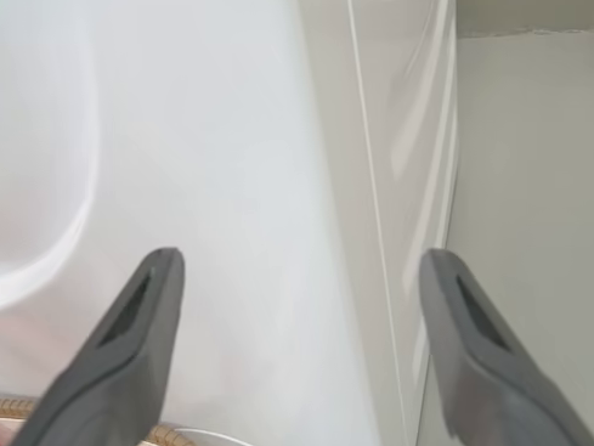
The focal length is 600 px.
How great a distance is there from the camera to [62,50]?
0.216 m

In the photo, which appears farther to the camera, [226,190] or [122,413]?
[226,190]

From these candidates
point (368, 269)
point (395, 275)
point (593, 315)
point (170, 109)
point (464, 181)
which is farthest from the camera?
point (464, 181)

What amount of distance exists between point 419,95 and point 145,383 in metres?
0.339

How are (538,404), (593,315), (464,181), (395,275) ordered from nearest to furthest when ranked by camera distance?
1. (538,404)
2. (395,275)
3. (593,315)
4. (464,181)

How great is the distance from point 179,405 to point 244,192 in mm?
198

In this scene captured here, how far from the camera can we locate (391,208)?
0.320m

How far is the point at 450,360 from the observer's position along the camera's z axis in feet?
0.299

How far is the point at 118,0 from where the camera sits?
17.9 centimetres

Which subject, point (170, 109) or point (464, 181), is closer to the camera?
point (170, 109)

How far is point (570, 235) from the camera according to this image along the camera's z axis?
0.641 meters

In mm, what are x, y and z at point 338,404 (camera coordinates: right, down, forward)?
(21, 96, 313)

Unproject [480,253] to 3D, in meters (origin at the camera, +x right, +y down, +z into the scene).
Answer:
(0.196, 0.033, 0.641)

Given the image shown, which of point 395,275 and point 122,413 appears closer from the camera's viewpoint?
point 122,413

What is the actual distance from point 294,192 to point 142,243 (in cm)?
8.4

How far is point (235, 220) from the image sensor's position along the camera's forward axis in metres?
0.233

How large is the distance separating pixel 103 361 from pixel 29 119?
201 millimetres

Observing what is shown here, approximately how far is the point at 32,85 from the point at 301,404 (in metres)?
0.208

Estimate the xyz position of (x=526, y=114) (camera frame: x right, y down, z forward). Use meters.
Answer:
(0.311, -0.147, 0.810)

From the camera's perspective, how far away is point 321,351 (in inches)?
11.10

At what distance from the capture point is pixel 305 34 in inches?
6.90

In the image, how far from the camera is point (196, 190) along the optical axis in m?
0.227

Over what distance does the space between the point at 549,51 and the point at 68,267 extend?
85.6 cm
